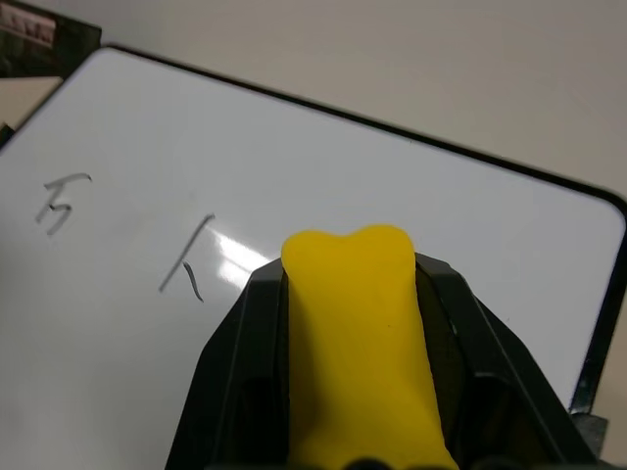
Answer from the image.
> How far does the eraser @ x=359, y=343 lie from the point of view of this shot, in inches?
The distance from the camera to the eraser @ x=359, y=343 is 3.3 inches.
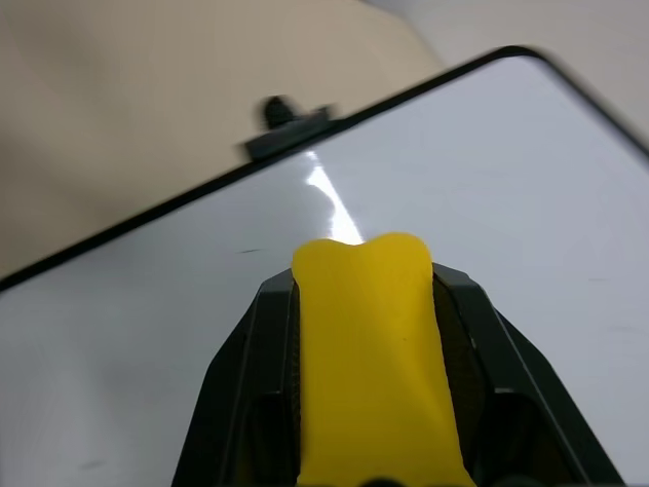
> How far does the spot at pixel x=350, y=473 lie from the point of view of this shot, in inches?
The distance from the camera to the spot at pixel x=350, y=473 is 2.7 inches.
